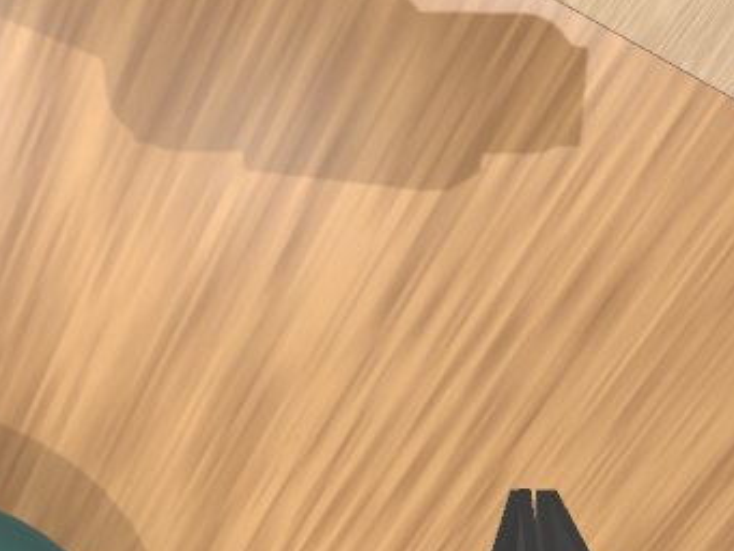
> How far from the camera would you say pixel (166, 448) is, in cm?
About 26.2 cm.
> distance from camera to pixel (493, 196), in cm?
About 22.1 cm from the camera.
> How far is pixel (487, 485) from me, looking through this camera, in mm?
263 mm from the camera.
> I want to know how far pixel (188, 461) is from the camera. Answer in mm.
Around 264 mm.
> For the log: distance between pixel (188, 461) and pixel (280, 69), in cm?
Looks like 11.0 cm.
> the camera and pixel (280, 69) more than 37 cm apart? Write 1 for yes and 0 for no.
0
